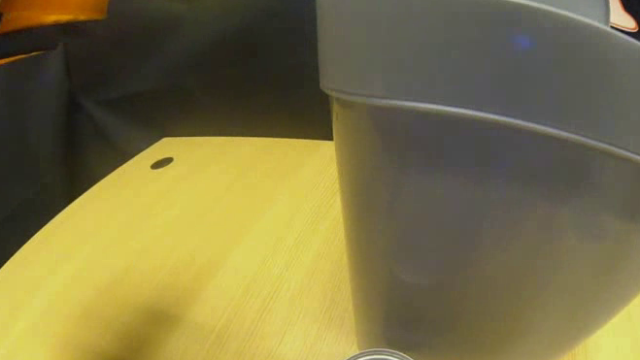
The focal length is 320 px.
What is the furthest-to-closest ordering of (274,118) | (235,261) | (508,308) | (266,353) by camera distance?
1. (274,118)
2. (235,261)
3. (266,353)
4. (508,308)

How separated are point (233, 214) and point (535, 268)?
0.37 metres

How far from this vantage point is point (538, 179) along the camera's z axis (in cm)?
8.1

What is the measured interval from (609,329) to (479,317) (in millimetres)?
240

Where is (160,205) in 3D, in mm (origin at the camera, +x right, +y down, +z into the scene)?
(-255, 32, 450)

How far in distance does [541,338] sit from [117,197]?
637 mm

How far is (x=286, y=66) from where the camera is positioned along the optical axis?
0.52 m

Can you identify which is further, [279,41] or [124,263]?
[279,41]

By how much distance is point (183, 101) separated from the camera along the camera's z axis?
0.62 metres

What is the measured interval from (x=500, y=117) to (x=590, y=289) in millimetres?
100

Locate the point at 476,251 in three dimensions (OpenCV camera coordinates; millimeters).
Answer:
(59, 29, 105)

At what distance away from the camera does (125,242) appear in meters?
0.38

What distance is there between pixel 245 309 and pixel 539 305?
0.25m

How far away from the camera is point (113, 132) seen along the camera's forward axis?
63.9cm

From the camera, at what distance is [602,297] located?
0.292ft

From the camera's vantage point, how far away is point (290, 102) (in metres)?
0.56

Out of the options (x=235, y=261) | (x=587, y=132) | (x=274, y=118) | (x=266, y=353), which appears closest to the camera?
(x=587, y=132)

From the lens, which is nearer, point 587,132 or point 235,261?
point 587,132

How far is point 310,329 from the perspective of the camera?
9.41 inches

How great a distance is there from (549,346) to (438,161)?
0.485 feet

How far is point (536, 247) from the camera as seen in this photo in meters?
0.09

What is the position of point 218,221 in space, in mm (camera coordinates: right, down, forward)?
(-134, 57, 394)
